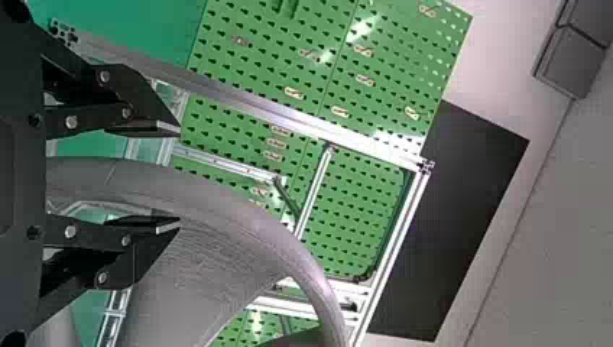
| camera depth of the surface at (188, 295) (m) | 0.180 |
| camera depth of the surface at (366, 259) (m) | 1.408 |
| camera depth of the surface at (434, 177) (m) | 1.486 |
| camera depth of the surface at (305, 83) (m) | 1.181 |
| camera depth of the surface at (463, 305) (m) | 1.752 |
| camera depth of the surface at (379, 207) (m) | 1.370 |
